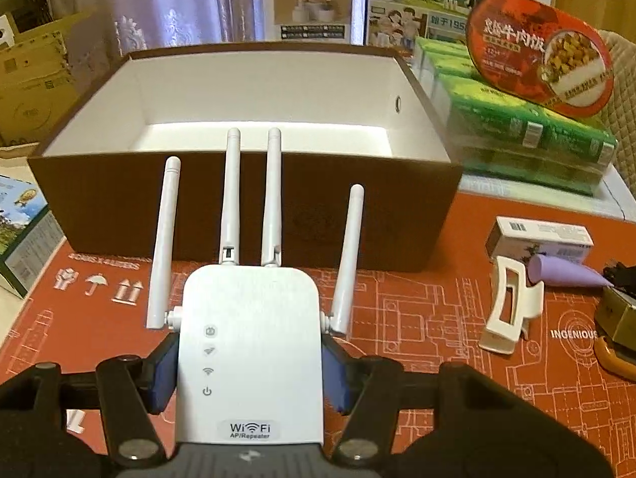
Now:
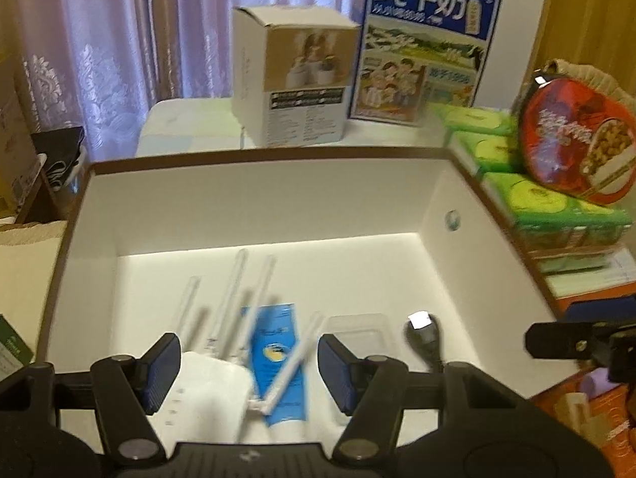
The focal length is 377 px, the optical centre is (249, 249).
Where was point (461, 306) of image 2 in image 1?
hidden
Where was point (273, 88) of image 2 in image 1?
[282, 22]
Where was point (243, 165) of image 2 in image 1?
[228, 54]
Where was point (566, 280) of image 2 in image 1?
[537, 190]
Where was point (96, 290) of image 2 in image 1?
[119, 128]
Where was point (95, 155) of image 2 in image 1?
hidden
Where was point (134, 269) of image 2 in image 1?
[155, 132]
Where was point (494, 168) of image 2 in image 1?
[446, 72]
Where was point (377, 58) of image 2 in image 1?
[382, 7]
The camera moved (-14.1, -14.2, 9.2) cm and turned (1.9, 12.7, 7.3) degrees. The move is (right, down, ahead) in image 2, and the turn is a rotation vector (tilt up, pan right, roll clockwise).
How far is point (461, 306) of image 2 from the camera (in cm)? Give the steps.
In image 1: hidden, so can't triangulate
Depth ≈ 32.7 cm
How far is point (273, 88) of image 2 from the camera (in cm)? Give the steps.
In image 1: (282, 22)
Lens distortion: too large to triangulate
Depth ≈ 44.5 cm
